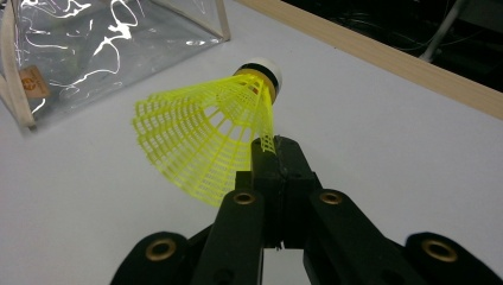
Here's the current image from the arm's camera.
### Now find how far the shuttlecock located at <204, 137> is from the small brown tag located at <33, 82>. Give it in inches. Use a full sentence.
A straight line from the small brown tag located at <33, 82> to the shuttlecock located at <204, 137> would be 8.5 in long.

